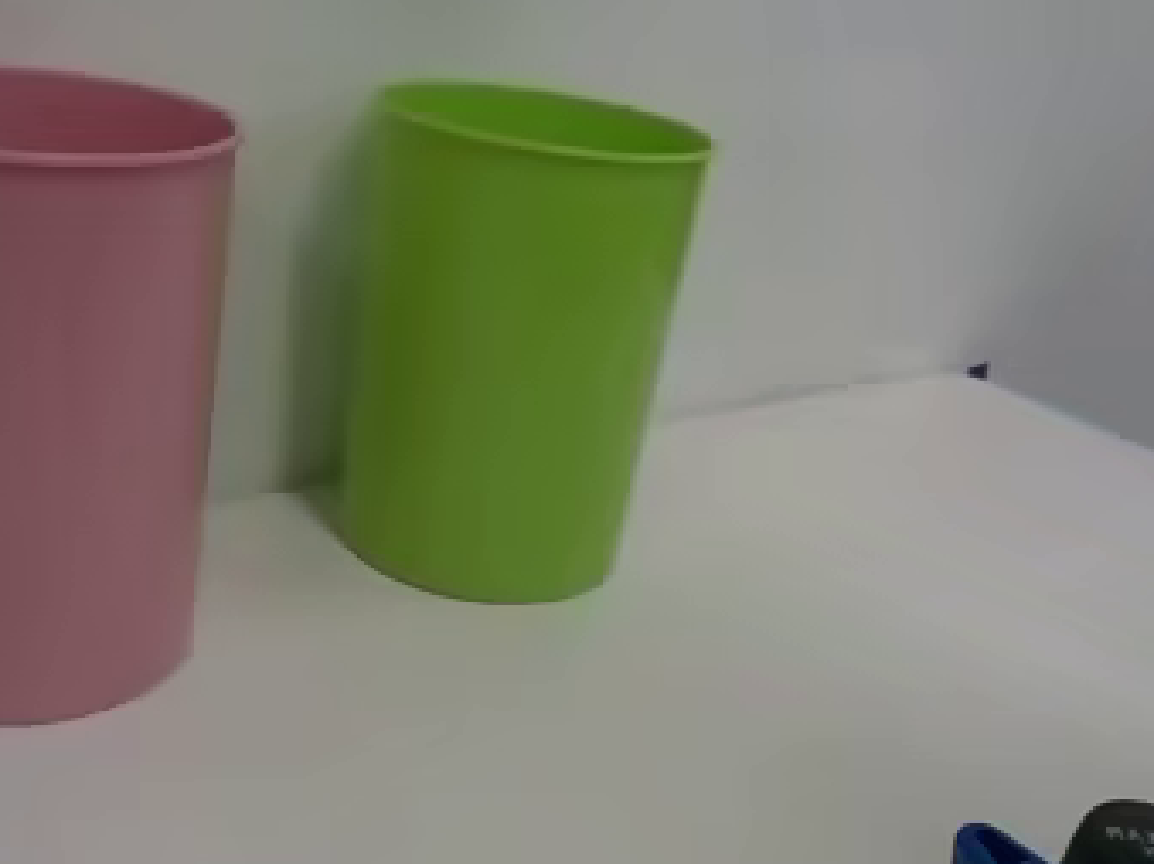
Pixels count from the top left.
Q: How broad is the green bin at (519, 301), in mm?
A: 142
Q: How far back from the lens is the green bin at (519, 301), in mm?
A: 589
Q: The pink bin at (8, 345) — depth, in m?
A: 0.447
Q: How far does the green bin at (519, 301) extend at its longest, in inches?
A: 10.4
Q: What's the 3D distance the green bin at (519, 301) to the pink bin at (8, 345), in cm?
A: 23.0
